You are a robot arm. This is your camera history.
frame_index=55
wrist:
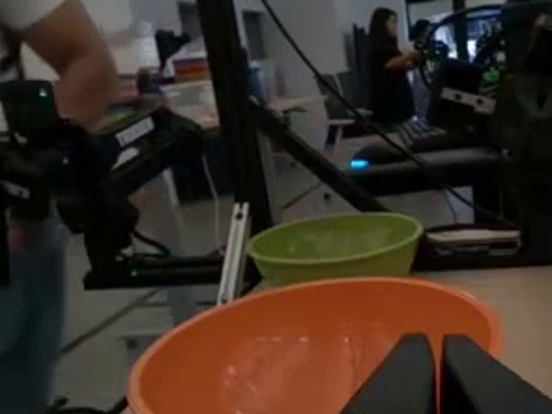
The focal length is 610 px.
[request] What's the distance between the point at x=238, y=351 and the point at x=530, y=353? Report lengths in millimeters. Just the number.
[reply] 252
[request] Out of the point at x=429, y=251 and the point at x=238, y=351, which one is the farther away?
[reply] point at x=429, y=251
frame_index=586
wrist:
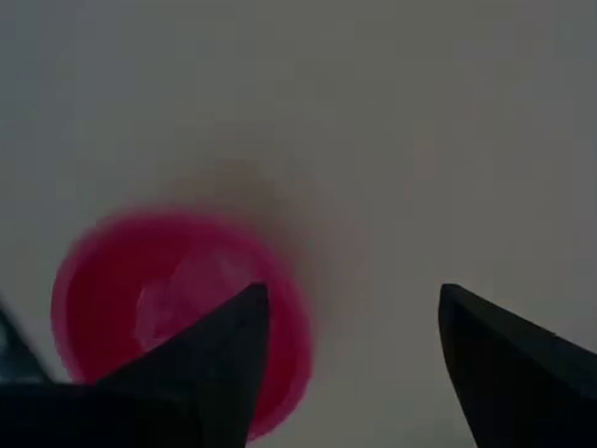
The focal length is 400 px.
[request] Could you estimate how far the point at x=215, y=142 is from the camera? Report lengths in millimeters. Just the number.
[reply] 214
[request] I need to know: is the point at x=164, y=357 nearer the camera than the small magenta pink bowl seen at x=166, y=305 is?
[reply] yes
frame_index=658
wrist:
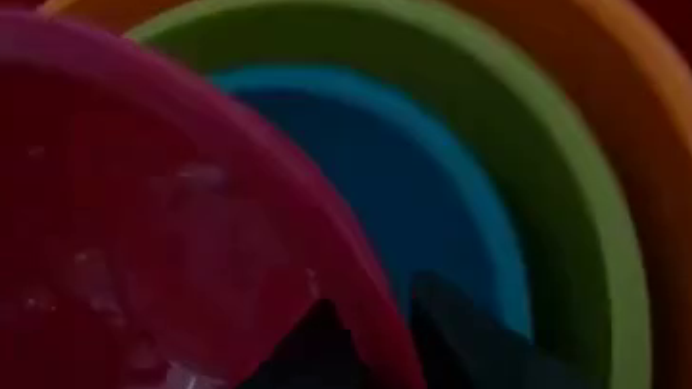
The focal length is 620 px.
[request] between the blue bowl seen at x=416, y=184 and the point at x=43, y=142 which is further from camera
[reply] blue bowl seen at x=416, y=184
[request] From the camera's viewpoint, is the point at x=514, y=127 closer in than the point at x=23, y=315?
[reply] no
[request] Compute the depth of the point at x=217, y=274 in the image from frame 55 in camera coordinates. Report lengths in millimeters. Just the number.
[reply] 841
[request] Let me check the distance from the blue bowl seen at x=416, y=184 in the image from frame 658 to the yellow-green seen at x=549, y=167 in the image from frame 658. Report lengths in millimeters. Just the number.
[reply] 37
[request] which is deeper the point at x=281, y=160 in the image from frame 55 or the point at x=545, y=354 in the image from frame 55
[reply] point at x=281, y=160 in the image from frame 55
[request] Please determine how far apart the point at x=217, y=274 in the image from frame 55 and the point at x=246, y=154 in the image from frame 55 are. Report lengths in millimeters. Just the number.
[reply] 170
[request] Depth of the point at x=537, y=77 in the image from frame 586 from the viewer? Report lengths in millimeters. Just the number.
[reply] 180
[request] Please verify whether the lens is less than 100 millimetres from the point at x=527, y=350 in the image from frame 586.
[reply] yes
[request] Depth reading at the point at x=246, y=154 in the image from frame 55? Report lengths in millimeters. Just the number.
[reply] 794
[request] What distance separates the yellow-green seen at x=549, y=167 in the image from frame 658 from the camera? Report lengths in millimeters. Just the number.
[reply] 157
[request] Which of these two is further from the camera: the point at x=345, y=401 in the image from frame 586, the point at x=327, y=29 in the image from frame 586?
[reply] point at x=345, y=401 in the image from frame 586
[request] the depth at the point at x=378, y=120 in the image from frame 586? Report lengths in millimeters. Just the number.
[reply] 198
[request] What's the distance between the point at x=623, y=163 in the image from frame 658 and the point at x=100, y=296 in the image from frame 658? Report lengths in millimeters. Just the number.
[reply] 124
